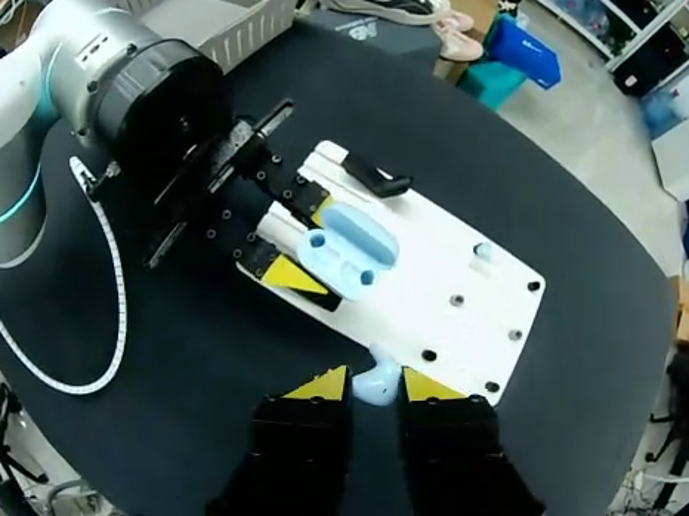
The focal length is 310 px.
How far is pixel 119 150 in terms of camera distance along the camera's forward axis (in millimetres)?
110

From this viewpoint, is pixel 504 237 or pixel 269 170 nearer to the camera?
pixel 269 170

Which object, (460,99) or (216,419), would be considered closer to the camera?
(216,419)

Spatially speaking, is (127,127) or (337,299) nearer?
(127,127)

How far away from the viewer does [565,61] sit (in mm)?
1544

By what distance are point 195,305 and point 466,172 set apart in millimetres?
325

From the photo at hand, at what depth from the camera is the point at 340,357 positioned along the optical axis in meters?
0.28

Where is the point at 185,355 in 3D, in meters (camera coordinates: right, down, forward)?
(-0.156, 0.094, 0.266)

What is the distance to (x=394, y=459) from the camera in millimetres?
263

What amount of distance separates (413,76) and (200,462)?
524 millimetres

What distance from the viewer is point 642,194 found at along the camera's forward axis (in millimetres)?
1353

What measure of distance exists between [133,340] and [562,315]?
0.48 metres

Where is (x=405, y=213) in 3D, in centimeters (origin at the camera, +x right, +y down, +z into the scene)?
(6.1, -4.4, 30.5)

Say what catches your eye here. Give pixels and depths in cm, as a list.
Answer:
- small light blue earbud [379, 388]: 9.2 cm

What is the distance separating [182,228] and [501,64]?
4.367 feet

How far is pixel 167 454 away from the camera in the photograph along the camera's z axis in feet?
0.79

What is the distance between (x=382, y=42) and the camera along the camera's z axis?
532 mm

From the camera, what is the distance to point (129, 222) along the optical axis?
284 mm
